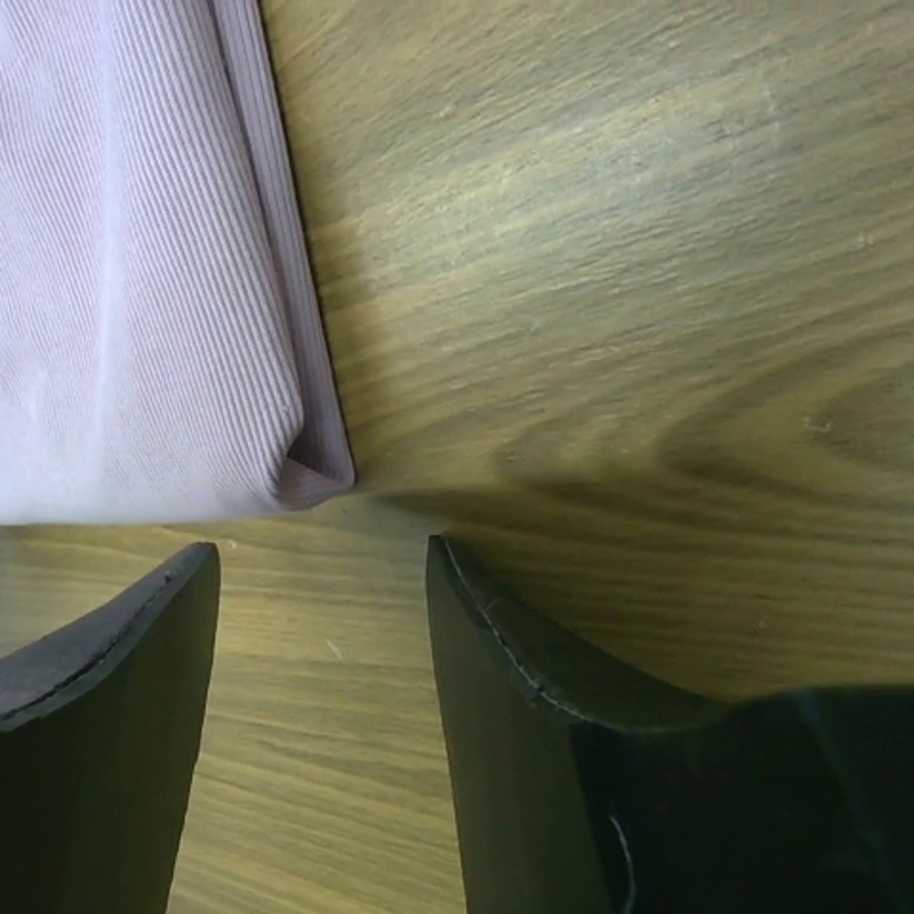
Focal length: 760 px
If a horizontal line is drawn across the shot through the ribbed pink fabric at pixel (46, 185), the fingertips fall below it.
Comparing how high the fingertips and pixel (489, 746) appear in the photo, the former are higher.
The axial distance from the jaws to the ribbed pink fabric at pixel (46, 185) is 8.4 centimeters.
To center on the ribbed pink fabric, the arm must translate left.
